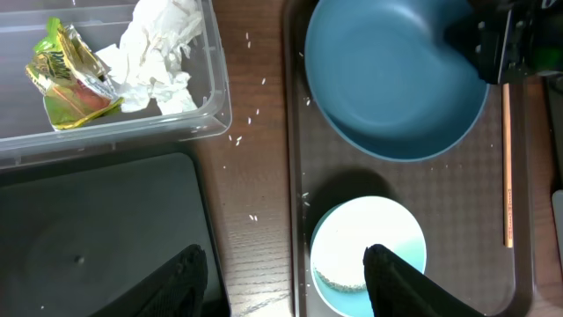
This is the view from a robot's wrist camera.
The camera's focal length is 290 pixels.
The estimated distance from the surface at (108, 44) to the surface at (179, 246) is 212 millimeters.
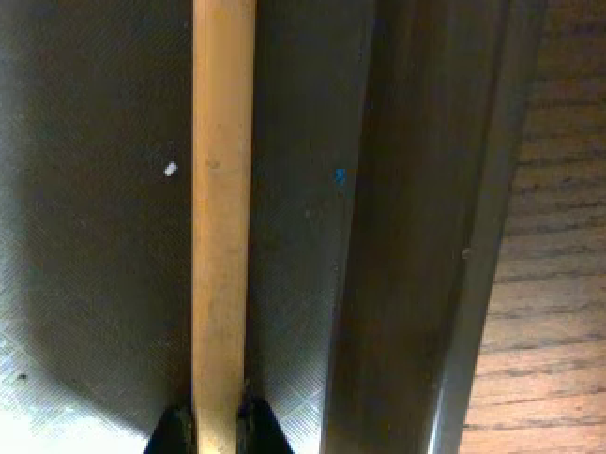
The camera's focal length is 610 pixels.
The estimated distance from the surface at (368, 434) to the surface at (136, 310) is 42 millimeters.
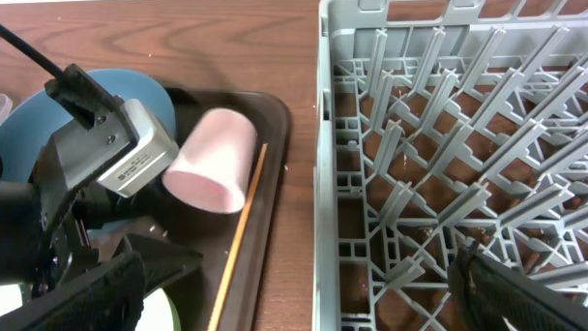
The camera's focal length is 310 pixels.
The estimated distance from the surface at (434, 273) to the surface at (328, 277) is 128 millimeters.
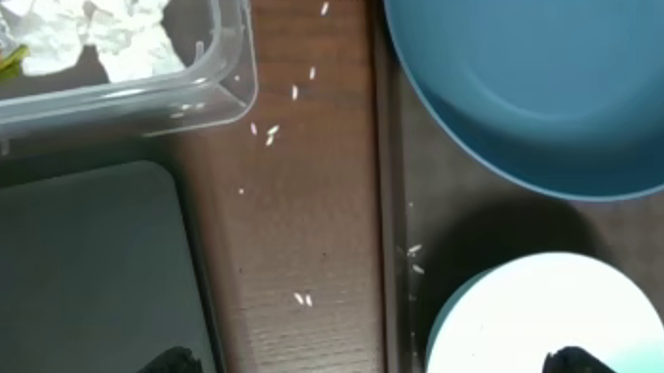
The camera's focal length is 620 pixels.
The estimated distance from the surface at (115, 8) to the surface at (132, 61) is 27 millimeters.
